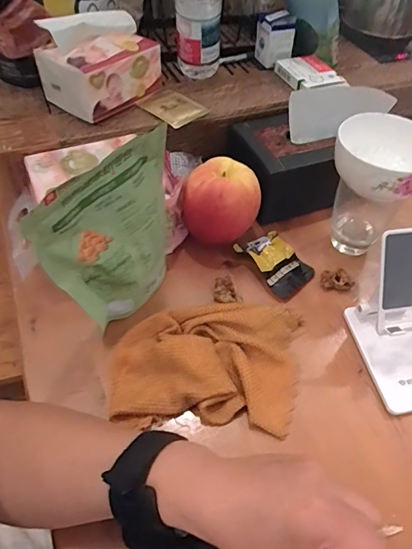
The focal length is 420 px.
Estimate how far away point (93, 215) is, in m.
0.388
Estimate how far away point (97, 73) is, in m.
0.495
